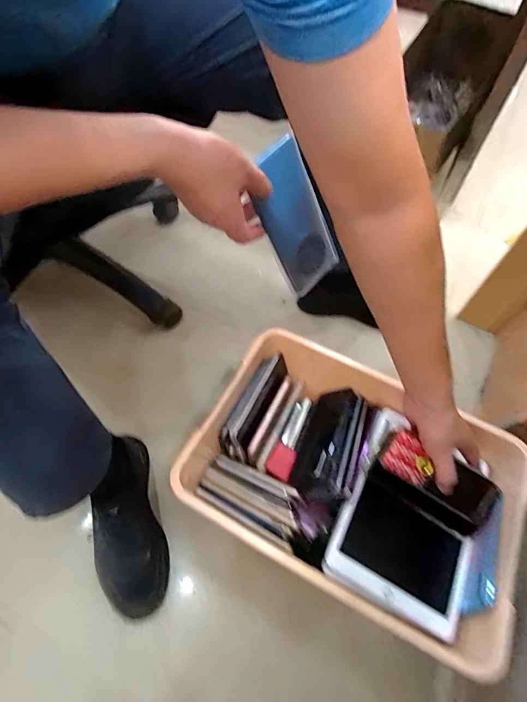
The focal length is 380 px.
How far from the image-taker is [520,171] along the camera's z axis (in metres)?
1.48

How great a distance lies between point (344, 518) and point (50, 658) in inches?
17.93

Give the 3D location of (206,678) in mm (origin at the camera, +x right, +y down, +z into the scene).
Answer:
(-77, 445, 516)

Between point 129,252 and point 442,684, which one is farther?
point 129,252

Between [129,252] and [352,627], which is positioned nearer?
[352,627]

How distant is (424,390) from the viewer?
0.41 metres

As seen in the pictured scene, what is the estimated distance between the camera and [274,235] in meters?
0.43

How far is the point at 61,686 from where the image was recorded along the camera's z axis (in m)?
0.51

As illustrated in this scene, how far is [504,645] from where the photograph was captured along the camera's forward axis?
0.39 metres

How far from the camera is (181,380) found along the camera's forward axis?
0.82 metres

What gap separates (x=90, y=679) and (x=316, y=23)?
74.9 cm

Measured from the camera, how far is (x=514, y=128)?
4.843ft

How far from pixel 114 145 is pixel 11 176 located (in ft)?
0.23

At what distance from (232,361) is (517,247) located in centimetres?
60.1

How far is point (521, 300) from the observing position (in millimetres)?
719

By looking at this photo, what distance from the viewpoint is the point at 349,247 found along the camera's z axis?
348 mm

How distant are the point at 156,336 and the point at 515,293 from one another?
737 millimetres

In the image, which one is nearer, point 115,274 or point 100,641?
point 100,641

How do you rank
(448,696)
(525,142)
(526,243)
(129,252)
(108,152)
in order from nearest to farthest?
(108,152), (448,696), (526,243), (129,252), (525,142)

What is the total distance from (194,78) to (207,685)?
79.9 cm

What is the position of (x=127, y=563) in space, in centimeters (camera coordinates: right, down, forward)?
(-18.9, 29.7, 53.2)

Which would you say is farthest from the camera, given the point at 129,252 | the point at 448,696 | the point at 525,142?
the point at 525,142

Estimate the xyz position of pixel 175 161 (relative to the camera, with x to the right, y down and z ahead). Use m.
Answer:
(-0.067, -0.145, 0.292)
